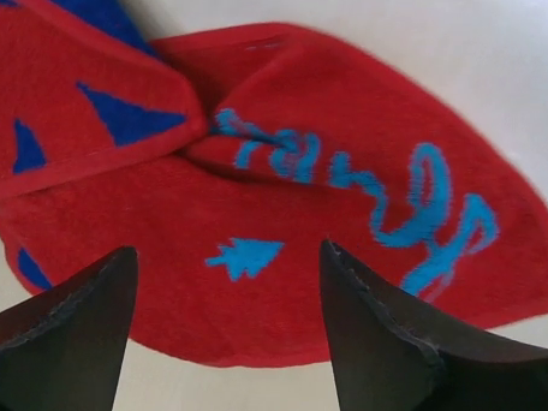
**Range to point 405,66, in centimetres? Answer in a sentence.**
The camera sees point 405,66 at a depth of 17.6 centimetres.

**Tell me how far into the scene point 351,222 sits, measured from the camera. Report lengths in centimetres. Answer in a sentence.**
Point 351,222 appears at a camera distance of 20.1 centimetres.

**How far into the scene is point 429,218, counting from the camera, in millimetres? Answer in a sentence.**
The camera sees point 429,218 at a depth of 192 millimetres.

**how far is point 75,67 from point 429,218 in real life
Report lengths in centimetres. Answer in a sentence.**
The vector from point 429,218 to point 75,67 has a length of 15.4 centimetres.

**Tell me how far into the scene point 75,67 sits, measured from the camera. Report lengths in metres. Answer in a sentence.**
From the viewpoint of this photo, point 75,67 is 0.184 metres away.

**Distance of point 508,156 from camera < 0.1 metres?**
No

